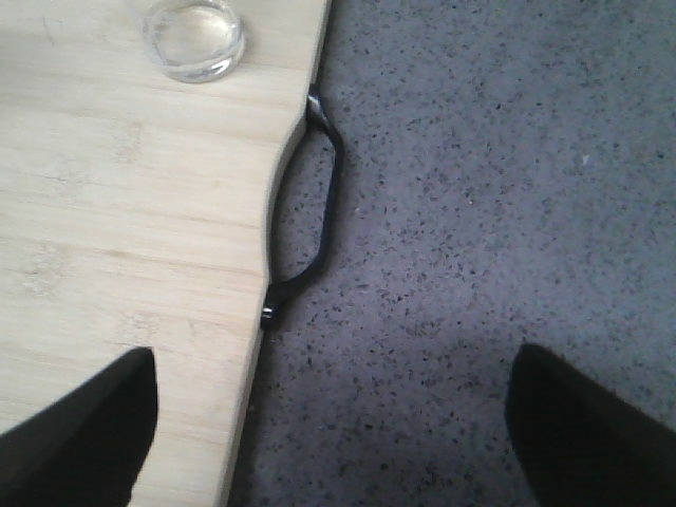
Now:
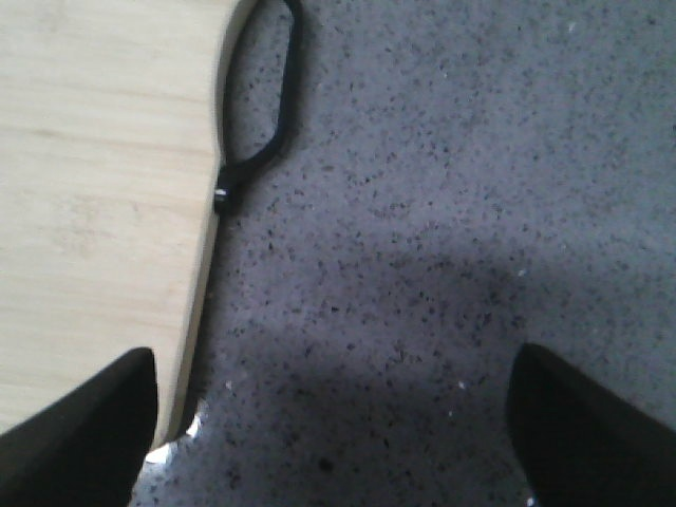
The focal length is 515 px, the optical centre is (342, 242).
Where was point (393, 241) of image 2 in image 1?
[424, 359]
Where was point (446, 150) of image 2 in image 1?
[472, 272]
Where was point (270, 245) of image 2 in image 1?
[309, 360]
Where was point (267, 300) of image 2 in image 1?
[305, 415]
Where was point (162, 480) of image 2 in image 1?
out of view
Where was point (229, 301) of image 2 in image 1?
[269, 415]
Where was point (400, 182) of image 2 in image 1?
[431, 301]
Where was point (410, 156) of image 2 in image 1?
[439, 277]
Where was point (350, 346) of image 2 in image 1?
[383, 467]
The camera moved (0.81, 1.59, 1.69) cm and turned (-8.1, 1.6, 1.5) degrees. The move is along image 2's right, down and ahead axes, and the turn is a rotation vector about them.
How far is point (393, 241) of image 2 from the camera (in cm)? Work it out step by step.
In image 1: (424, 359)
Lens distortion: small
Without the rotation = (424, 359) rotated by (8.1, -1.6, -1.5) degrees = (410, 282)
Shift in y = 282 − 241 = 41 px
Pixels from centre = 282 − 242 = 40 px
Depth = (focal length × move down − pixels from centre × move ahead) ÷ shift = (515 × 1.59 − 40 × 1.69) ÷ 41 = (818.85 − 67.6) ÷ 41 = 751.25 ÷ 41 = 18.3 cm
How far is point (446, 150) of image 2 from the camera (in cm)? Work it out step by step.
In image 1: (472, 272)
Lens distortion: small
Without the rotation = (472, 272) rotated by (8.1, -1.6, -1.5) degrees = (457, 196)
Shift in y = 196 − 150 = 46 px
Pixels from centre = 196 − 242 = -46 px
Depth = (focal length × move down − pixels from centre × move ahead) ÷ shift = (515 × 1.59 − (-46) × 1.69) ÷ 46 = (818.85 − (-77.74)) ÷ 46 = 896.59 ÷ 46 = 19.5 cm
